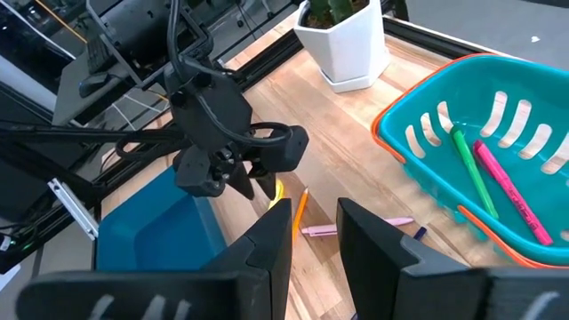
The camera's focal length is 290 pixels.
To get my fingers lined up with the pink pen at [484, 156], which way and how far do I move sideways?
=> 22.7 cm right
To get my fingers lined up with the green pen at [457, 136], which way and how far do I move sideways?
=> 20.8 cm right
To get my fingers lined up with the white pot at [347, 49], which way and how far do I move sideways?
=> 7.9 cm right
How much more forward travel do the fingers need to be level with the pink pen at [484, 156]?
=> 23.3 cm
What distance separates the white pot at [347, 49] from the camera?
=> 45.6 cm
I need to know whether the yellow pencil at [305, 194] is less than 50 cm from the hand's fingertips. Return a boolean.
=> True
